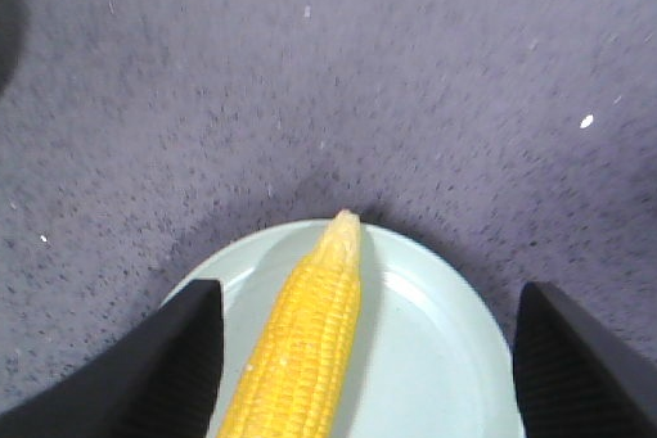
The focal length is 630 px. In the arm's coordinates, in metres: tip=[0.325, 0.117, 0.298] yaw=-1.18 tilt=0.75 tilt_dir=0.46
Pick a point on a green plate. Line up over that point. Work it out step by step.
Green plate: pixel (427, 423)
Spot straight below the gripper: (385, 387)
Gap right in the picture ≈ 0.021 m
Gap up in the picture ≈ -0.015 m
Picture right, in the arm's axes = (cos(yaw), sin(yaw)) = (cos(-1.18), sin(-1.18)) = (0.381, -0.925)
Picture up, in the arm's axes = (-sin(yaw), cos(yaw)) = (0.925, 0.381)
Move = gap right · picture right + gap up · picture up = 0.021 · (0.381, -0.925) + (-0.015) · (0.925, 0.381) = (-0.006, -0.025) m
Goal = tip + move = (0.325, 0.117) + (-0.006, -0.025) = (0.319, 0.092) m
Distance to move = √((-0.006)² + (-0.025)²) = 0.026 m
Lined up before moving (within 0.02 m)? 0.026 ≥ 0.02, so no
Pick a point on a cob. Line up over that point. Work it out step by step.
Cob: pixel (273, 436)
Spot straight below the gripper: (385, 387)
Gap right in the picture ≈ -0.046 m
Gap up in the picture ≈ -0.021 m
Picture right, in the arm's axes = (cos(yaw), sin(yaw)) = (cos(-1.18), sin(-1.18)) = (0.381, -0.925)
Picture up, in the arm's axes = (-sin(yaw), cos(yaw)) = (0.925, 0.381)
Move = gap right · picture right + gap up · picture up = -0.046 · (0.381, -0.925) + (-0.021) · (0.925, 0.381) = (-0.037, 0.035) m
Goal = tip + move = (0.325, 0.117) + (-0.037, 0.035) = (0.288, 0.152) m
Distance to move = √((-0.037)² + 0.035²) = 0.051 m
Lined up before moving (within 0.02 m)? 0.051 ≥ 0.02, so no
